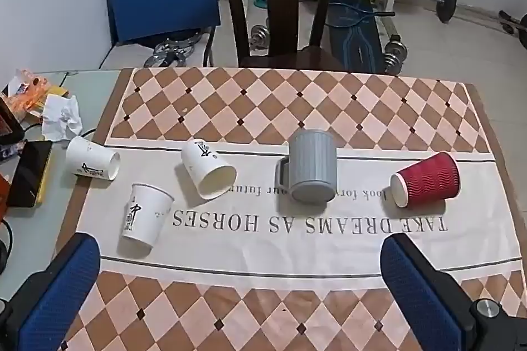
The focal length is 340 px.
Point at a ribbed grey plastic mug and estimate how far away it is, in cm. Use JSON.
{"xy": [307, 173], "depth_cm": 52.1}
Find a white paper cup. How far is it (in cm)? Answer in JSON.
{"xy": [211, 176], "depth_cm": 55.6}
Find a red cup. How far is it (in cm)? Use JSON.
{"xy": [428, 181], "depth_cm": 50.3}
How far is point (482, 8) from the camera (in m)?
2.25
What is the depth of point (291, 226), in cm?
54.1
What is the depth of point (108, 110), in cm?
71.5
